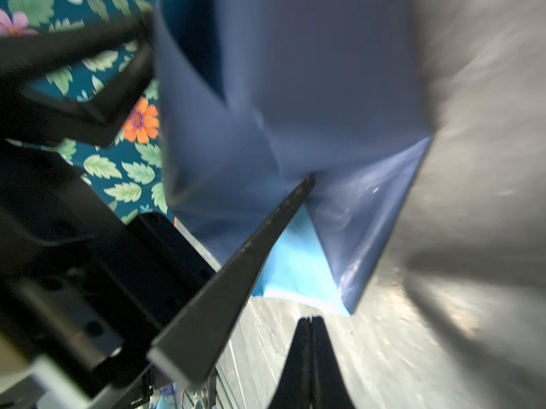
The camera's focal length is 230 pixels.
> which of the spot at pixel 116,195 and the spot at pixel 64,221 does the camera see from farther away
the spot at pixel 116,195
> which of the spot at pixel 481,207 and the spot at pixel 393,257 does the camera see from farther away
the spot at pixel 393,257
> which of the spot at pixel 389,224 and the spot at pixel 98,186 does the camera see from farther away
the spot at pixel 98,186
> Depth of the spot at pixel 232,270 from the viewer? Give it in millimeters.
82 mm
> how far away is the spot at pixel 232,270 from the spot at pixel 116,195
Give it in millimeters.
676 mm
